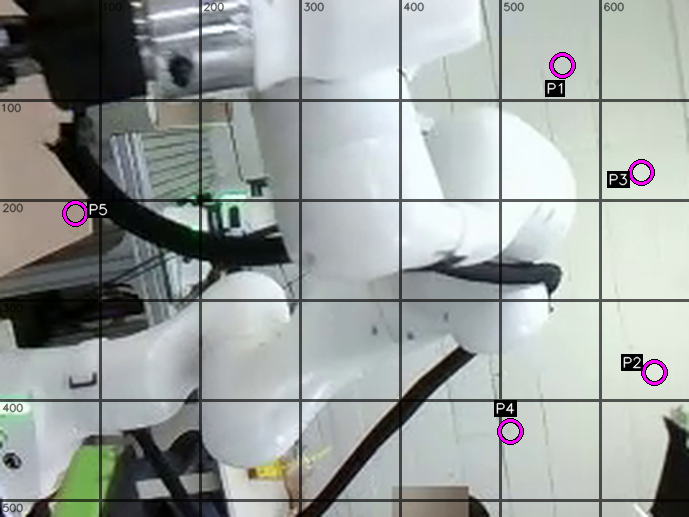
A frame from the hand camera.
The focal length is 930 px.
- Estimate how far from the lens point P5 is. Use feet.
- ~3.8 feet
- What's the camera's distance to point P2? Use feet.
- ~12.3 feet
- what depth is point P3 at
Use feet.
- ~12.0 feet
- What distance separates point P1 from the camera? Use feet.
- ~11.8 feet
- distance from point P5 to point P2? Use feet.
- ~10.3 feet
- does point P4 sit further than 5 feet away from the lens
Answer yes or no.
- Yes
